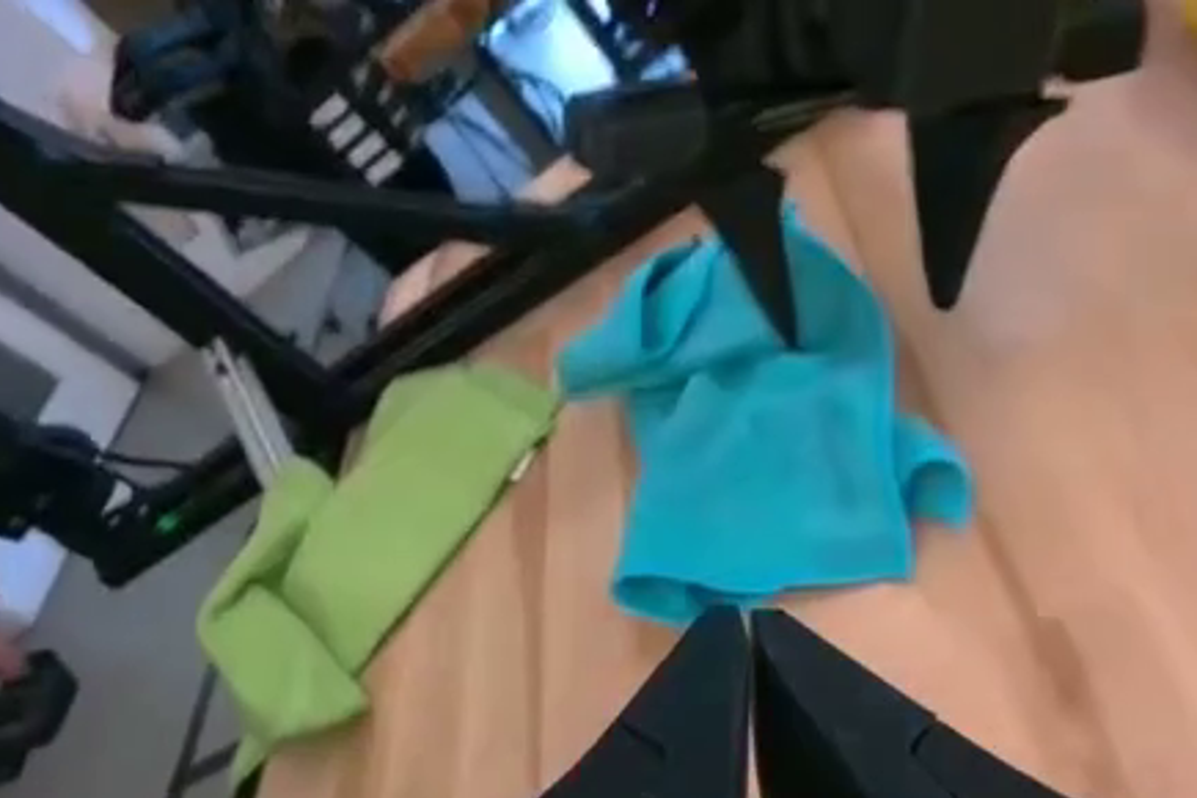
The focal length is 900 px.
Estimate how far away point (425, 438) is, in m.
0.508
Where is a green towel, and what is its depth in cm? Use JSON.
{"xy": [350, 546], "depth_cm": 48.1}
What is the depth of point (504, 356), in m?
0.568
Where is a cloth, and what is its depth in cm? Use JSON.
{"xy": [791, 477], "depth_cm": 33.3}
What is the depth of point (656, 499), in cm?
34.6
